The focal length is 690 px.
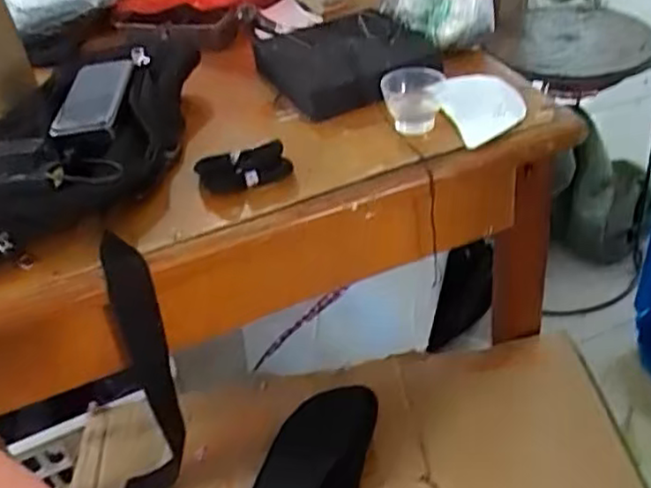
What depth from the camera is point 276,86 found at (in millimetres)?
698

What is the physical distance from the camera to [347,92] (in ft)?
2.091

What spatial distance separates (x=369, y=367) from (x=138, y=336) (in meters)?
0.302

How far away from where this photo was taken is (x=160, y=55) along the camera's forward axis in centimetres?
70.2

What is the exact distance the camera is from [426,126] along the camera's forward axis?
2.010ft

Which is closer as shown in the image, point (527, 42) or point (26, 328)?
point (26, 328)

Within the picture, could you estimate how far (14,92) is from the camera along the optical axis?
705mm

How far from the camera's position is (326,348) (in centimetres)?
108.6

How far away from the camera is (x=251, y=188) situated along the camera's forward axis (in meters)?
0.572

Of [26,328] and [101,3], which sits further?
[101,3]

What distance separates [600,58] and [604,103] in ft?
2.217

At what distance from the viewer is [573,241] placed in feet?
4.092

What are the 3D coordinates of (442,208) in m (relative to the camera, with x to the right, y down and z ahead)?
(0.105, -0.032, 0.608)

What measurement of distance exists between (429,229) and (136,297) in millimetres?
258

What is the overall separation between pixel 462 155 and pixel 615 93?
48.20 inches

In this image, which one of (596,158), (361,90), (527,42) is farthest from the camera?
(596,158)

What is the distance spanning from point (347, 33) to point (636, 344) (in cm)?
73.4

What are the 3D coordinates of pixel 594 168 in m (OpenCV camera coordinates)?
(0.496, -0.139, 1.227)

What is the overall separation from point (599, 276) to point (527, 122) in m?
0.719

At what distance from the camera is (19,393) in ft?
1.854

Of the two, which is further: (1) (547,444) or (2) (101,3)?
(2) (101,3)

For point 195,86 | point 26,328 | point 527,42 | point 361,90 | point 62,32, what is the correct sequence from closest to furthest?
point 26,328 → point 361,90 → point 195,86 → point 62,32 → point 527,42

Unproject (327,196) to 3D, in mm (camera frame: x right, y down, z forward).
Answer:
(2, -39, 560)
